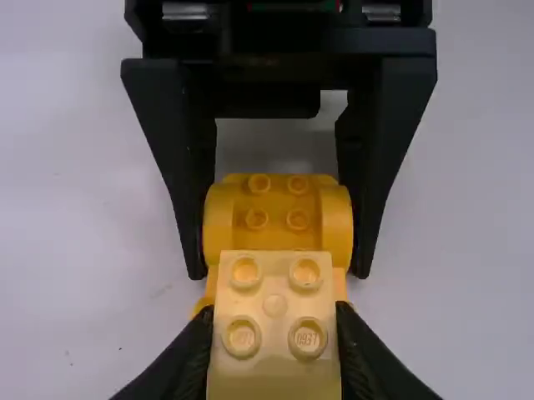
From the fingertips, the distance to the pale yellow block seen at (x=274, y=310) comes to 0.014 meters.
